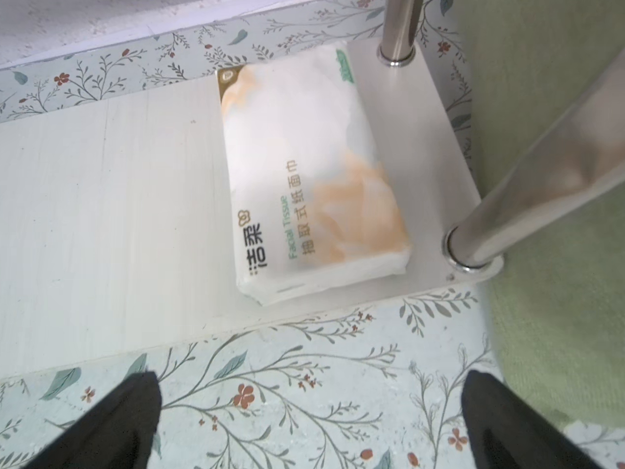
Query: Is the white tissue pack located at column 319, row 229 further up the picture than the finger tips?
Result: yes
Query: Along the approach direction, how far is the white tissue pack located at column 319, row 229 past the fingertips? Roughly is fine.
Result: 8 cm
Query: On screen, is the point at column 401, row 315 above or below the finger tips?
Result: above
